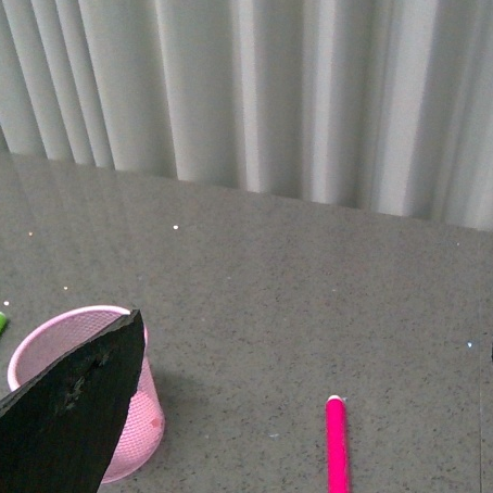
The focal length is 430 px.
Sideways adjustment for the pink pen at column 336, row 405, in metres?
right: 0.035 m
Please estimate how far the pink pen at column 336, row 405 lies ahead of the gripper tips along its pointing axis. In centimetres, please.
16.9 cm
